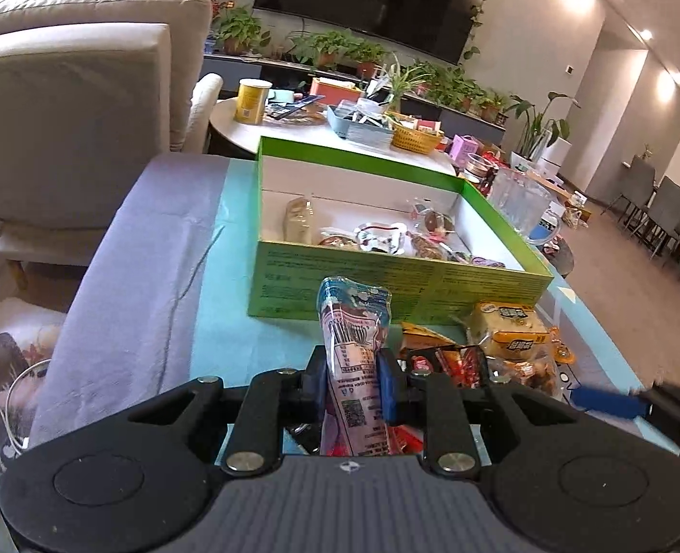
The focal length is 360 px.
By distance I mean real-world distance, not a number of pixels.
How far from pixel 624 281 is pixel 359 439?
3005 millimetres

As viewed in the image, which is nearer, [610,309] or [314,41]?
[610,309]

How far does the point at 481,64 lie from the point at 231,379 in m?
3.023

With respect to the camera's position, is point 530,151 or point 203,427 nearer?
point 203,427

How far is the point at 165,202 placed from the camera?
0.342 meters

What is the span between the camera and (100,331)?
0.205 m

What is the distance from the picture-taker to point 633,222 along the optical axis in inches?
135.52

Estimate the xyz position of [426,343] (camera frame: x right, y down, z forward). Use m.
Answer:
(0.063, 0.049, 0.256)

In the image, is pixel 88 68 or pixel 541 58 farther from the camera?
pixel 541 58

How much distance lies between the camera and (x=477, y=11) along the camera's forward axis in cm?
205.6

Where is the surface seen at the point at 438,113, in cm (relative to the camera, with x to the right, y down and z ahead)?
(73.2, -121.8, 244.0)

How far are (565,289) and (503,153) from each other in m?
2.725

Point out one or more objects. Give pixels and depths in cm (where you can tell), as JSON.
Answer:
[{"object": "slim snack packet", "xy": [353, 335], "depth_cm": 14.2}, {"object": "glass mug", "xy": [518, 202]}, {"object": "green box", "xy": [398, 282], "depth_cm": 26.5}, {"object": "desk", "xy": [225, 287], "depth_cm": 27.6}]

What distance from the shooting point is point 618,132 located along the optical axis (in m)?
3.036

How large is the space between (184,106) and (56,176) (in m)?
0.288

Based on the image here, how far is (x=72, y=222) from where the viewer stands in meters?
0.654

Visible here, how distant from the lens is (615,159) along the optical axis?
3267 millimetres

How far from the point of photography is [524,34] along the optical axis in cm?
222.7
